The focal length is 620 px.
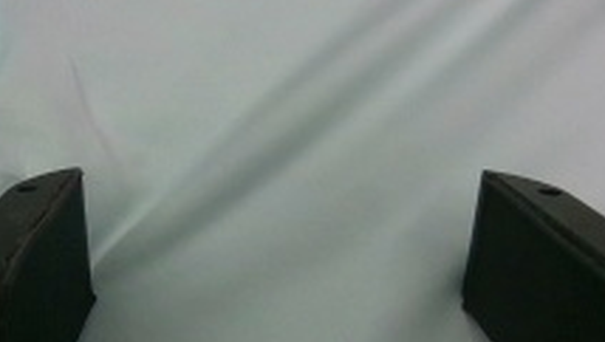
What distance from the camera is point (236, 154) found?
13.4 cm

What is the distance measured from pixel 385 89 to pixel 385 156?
18mm

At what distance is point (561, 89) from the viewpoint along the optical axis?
0.517ft

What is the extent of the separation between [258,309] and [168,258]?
26 mm

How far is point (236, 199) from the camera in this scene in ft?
0.43

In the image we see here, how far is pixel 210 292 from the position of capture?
0.12 meters

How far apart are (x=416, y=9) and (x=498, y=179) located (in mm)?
70

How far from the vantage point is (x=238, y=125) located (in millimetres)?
137

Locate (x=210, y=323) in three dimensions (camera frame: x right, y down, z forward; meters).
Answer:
(-0.019, 0.031, 0.121)

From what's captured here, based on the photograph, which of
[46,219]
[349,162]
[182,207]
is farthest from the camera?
[349,162]

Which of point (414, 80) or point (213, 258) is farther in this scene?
point (414, 80)

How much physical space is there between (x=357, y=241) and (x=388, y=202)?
0.01 m

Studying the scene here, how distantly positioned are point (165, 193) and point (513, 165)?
83 millimetres

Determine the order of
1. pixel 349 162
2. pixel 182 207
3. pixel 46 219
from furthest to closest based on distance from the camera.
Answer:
pixel 349 162, pixel 182 207, pixel 46 219

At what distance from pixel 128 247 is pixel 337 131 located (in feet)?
0.20

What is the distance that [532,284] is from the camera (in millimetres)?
92

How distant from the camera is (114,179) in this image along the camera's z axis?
109 millimetres

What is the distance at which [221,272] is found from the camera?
0.12 metres

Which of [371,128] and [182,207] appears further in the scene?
[371,128]

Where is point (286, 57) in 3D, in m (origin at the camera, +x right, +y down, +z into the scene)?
(-0.004, -0.027, 0.148)

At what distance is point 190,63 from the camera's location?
14.7 centimetres

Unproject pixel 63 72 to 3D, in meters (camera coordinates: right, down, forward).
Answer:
(-0.053, -0.022, 0.132)
